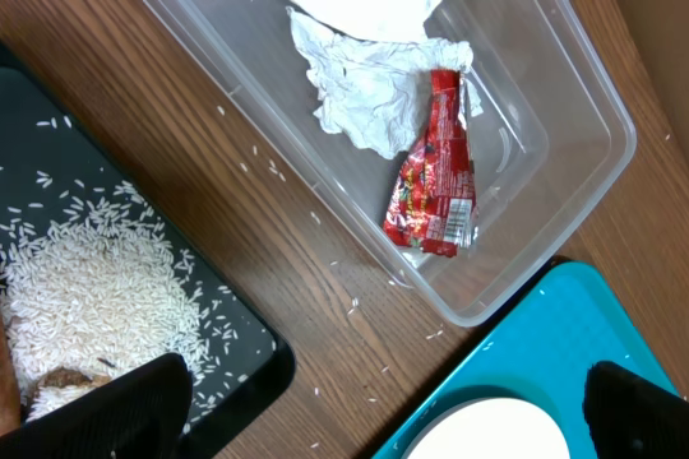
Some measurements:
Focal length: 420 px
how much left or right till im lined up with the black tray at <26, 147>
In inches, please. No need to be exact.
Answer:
8 inches left
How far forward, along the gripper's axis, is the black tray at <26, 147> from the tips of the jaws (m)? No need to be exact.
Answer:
About 0.17 metres
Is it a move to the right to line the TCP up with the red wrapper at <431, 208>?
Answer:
Yes
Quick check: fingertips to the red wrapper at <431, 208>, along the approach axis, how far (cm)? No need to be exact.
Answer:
About 22 centimetres
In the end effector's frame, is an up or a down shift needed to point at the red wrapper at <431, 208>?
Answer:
Down
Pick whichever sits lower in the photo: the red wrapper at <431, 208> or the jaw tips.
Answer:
The jaw tips
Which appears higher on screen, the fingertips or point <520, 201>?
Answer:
Point <520, 201>
